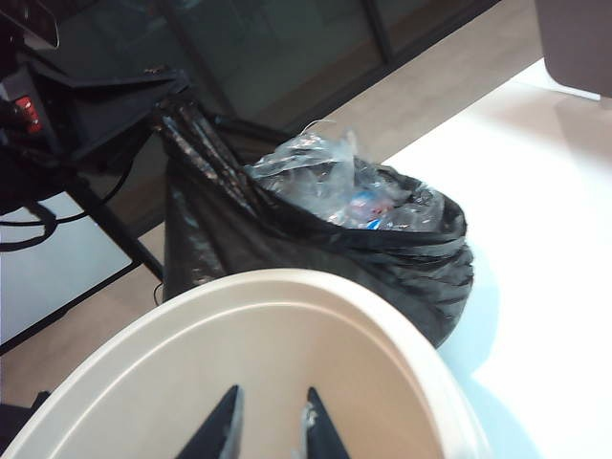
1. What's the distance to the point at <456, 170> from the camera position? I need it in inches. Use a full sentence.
Measured from the camera, the point at <456, 170> is 26.4 in away.
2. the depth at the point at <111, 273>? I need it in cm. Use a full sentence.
The point at <111, 273> lies at roughly 97.6 cm from the camera.
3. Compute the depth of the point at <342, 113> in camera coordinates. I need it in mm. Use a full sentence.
Along the camera's viewing axis, the point at <342, 113> is 2579 mm out.
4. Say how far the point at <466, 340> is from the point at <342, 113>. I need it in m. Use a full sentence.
The distance separating the point at <466, 340> and the point at <342, 113> is roughly 2.269 m.
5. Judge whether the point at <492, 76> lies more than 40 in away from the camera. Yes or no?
Yes.
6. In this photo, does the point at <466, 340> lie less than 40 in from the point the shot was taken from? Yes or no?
Yes.
